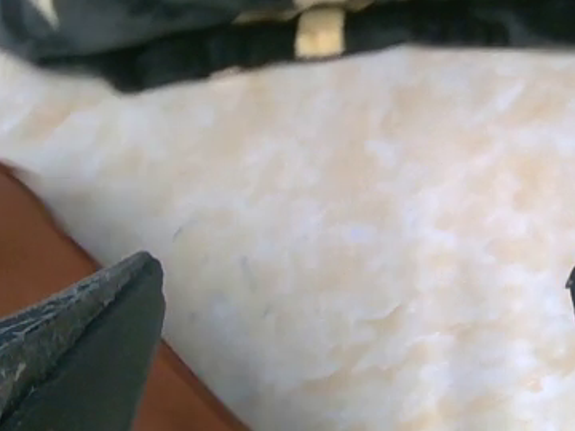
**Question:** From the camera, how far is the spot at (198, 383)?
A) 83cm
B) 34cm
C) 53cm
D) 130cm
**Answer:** B

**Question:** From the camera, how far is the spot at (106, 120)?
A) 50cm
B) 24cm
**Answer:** A

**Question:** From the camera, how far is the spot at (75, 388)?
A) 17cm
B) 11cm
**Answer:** B

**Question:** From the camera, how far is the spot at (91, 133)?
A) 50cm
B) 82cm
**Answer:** A

